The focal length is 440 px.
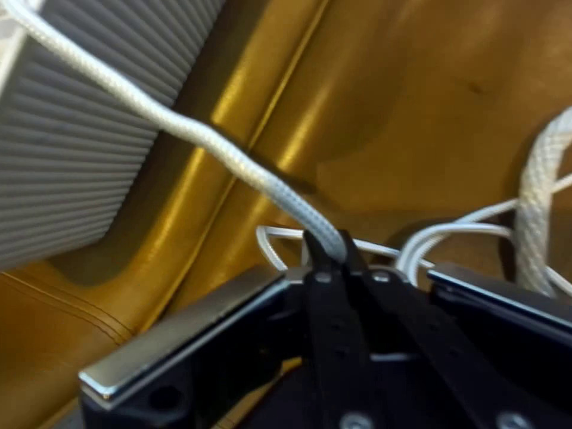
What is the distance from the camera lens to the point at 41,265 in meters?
0.290

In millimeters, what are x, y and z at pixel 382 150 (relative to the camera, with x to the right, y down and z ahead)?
(64, -43, 296)

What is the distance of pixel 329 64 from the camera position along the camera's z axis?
296mm

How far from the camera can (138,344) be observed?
9.7 centimetres

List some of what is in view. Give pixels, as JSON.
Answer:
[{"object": "thin white cord", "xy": [197, 133]}]

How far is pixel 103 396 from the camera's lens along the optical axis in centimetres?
8.1

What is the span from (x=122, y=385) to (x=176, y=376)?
0.039ft

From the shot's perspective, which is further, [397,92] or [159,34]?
[397,92]

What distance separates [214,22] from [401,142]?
15.0 centimetres

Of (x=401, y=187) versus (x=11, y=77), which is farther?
(x=401, y=187)

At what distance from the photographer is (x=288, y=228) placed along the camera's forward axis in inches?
11.86

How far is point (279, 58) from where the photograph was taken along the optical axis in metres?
0.296

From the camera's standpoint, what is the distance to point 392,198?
298 mm

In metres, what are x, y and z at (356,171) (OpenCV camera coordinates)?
(0.047, -0.029, 0.298)

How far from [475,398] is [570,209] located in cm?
26.3

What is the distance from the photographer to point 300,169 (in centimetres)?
30.0

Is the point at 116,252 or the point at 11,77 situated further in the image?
the point at 116,252
